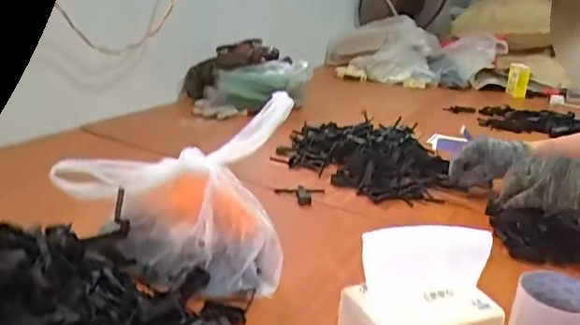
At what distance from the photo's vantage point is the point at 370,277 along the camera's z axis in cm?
51.6

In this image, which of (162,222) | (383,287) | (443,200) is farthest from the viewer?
(443,200)

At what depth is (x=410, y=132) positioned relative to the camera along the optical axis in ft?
3.410

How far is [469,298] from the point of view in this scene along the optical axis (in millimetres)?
511

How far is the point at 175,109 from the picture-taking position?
4.038 feet

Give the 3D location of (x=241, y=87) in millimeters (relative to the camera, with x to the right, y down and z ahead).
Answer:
(-121, -189, 1342)

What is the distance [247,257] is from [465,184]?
473 millimetres

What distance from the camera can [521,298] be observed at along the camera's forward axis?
55.3 cm

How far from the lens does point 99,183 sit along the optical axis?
61.3 centimetres

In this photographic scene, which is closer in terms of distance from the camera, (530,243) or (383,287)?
(383,287)

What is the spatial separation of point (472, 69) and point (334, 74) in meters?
0.540

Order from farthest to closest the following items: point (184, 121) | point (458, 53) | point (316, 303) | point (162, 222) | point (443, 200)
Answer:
point (458, 53) → point (184, 121) → point (443, 200) → point (162, 222) → point (316, 303)

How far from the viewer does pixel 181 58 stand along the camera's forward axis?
154.9 centimetres

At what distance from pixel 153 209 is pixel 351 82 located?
1369mm

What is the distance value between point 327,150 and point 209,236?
46.1 centimetres

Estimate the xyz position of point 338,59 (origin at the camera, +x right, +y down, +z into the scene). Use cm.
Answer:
(18.0, -38.6, 199.2)

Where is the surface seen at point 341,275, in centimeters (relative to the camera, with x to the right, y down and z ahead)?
(6.1, 13.2, 62.7)

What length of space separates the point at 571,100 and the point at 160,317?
150.8 cm

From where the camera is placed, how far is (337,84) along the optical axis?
1.908 meters

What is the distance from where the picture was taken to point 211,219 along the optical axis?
0.615m

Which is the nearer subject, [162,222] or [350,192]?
[162,222]

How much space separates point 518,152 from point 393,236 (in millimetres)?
513

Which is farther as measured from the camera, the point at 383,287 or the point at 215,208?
the point at 215,208
